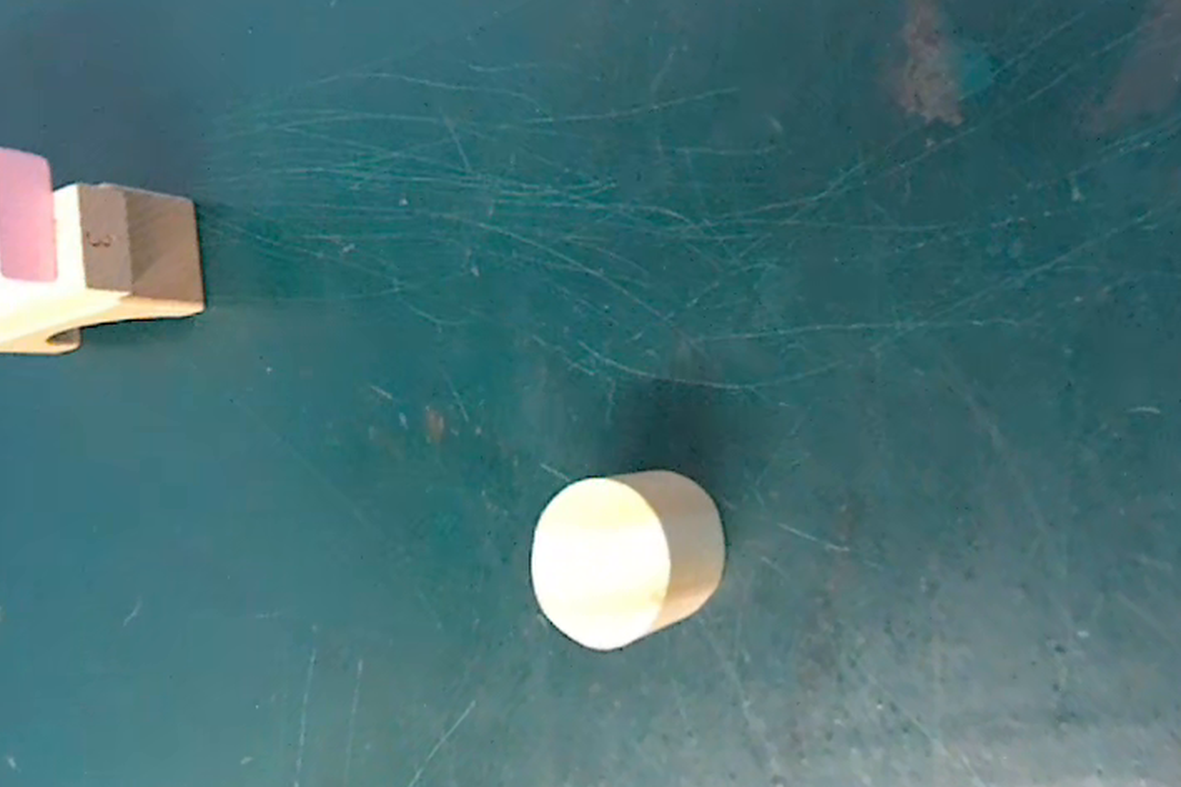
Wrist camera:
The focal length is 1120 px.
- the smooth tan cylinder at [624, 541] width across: 1.6 inches.
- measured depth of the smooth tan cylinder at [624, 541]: 8.4 inches.
